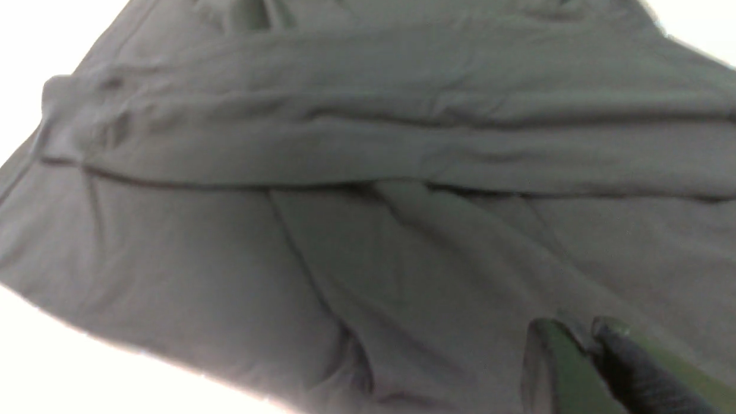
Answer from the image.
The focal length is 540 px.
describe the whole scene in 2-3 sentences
A wrinkled dark grey piece of cloth, possibly a garment, is spread over a bright, overexposed white surface. A long folded strip, maybe a sleeve, runs across its upper part. Two dark gripper fingertips poke in at the bottom right, and the image is a bit blurry.
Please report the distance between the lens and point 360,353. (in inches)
14.3 inches.
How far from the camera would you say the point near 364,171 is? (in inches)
15.9 inches.
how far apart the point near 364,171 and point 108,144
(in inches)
8.4 inches.
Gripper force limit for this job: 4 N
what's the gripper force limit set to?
4 N
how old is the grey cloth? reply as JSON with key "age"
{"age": "can't tell from the photo"}
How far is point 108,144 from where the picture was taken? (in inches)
17.5 inches.
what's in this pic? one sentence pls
A dark grey garment or cloth with a long folded section across it lies on a bright white surface, with the gripper's dark fingertips at the lower right.
